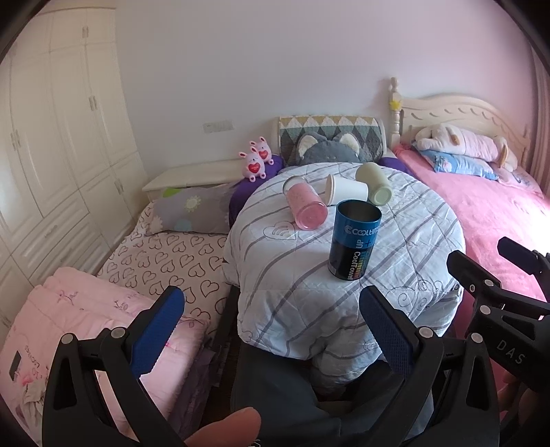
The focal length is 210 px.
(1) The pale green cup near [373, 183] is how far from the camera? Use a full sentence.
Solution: In this image, the depth of the pale green cup near [373, 183] is roughly 17.5 inches.
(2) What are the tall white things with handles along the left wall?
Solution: wardrobe or closet cabinets
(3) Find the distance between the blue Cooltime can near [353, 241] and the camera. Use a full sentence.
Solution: From where the picture was taken, the blue Cooltime can near [353, 241] is about 10.4 inches away.
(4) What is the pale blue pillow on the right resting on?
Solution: a pink bedspread
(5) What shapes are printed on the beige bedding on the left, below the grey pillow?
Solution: heart outlines
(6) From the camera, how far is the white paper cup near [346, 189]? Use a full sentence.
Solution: The distance from the camera to the white paper cup near [346, 189] is 17.5 inches.
